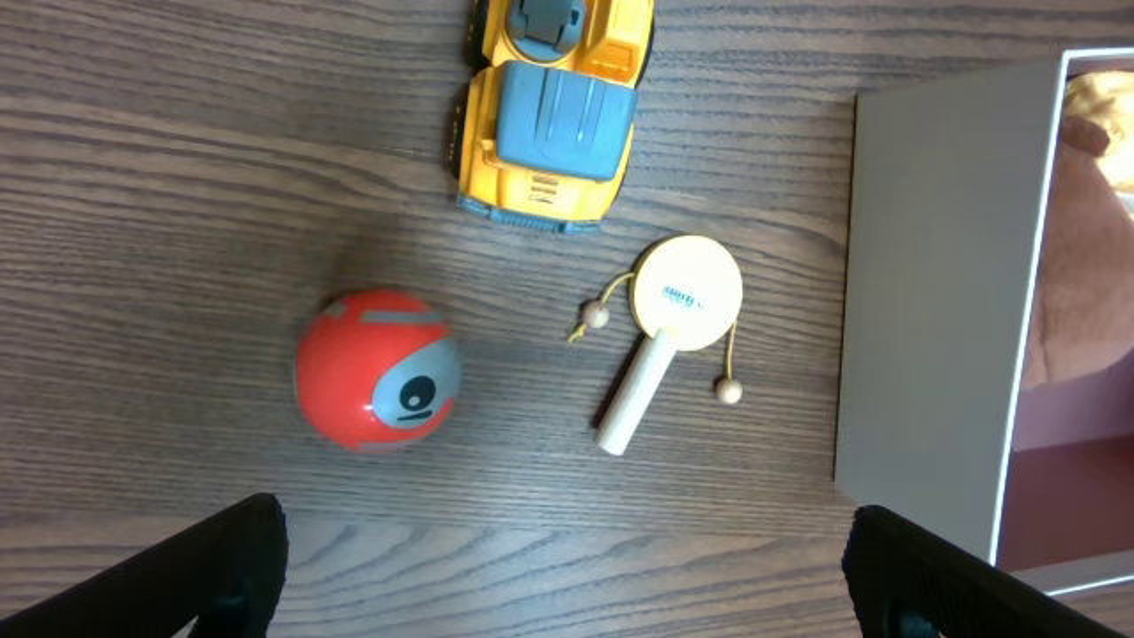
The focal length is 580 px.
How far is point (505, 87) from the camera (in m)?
0.163
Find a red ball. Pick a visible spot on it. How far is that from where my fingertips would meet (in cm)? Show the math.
Where the fingertips would meet: pixel (564, 524), depth ≈ 9.5 cm
Red ball: pixel (376, 360), depth ≈ 18.5 cm
Forward = object depth - fingertip depth = 18.5 - 9.5 = 9.0 cm
Right of the fingertips ≈ -6.1 cm
Down from the fingertips ≈ -2.1 cm
Total distance = √(forward² + right² + down²) = √(9.0² + (-6.1)² + (-2.1)²) = 11.1 cm
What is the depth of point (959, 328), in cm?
20.7
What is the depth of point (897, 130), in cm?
22.8
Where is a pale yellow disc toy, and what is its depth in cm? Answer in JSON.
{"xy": [686, 289], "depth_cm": 24.8}
